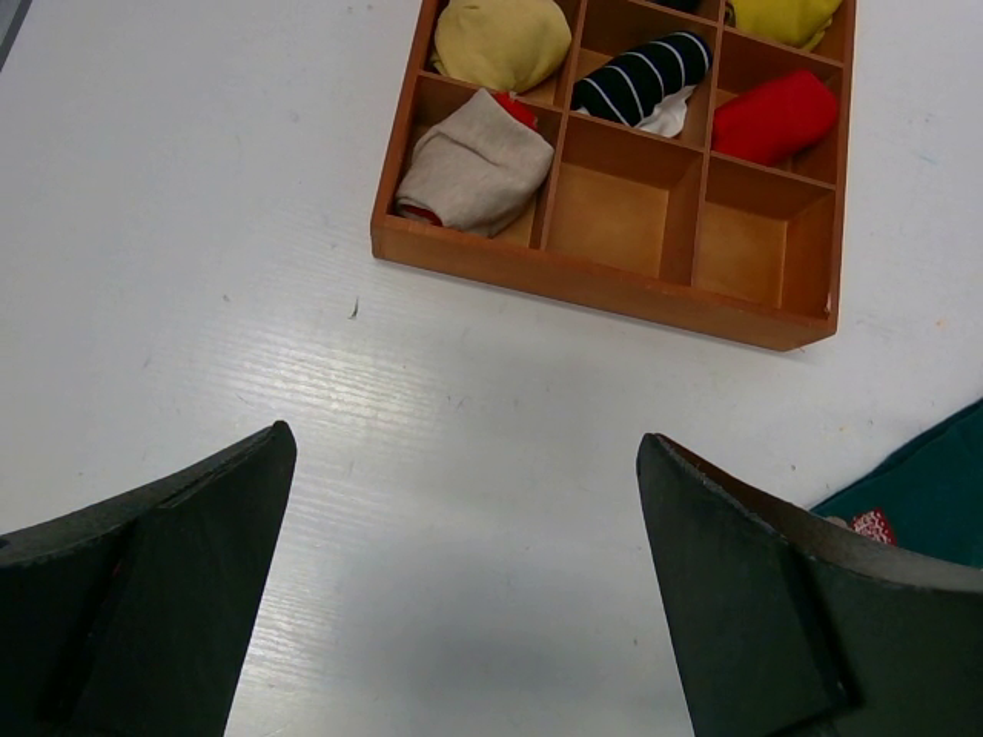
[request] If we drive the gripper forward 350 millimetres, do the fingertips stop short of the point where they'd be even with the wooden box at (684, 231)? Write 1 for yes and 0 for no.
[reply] 0
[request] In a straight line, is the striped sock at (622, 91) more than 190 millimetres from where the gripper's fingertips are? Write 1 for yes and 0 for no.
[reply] 1
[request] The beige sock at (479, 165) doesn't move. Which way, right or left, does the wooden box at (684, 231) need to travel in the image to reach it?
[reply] left
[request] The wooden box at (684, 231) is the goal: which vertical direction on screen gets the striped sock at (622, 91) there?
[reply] down
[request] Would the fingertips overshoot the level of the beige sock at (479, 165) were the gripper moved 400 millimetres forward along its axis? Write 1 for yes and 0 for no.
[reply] 1
